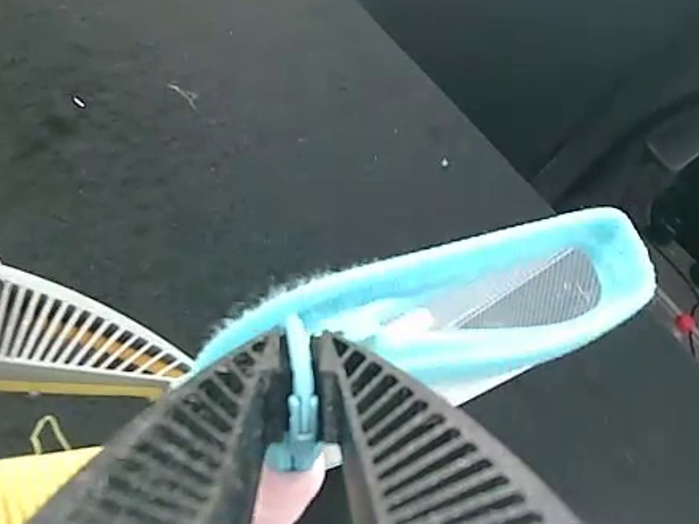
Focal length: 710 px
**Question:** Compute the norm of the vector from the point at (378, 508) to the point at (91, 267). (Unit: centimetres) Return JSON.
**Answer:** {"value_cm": 30.3}

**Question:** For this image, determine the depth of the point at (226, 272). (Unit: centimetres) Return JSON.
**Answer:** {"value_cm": 38.5}

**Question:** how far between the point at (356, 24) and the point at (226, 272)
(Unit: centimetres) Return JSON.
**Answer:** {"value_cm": 24.3}

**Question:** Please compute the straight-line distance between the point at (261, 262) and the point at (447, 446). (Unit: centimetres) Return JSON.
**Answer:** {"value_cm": 30.4}

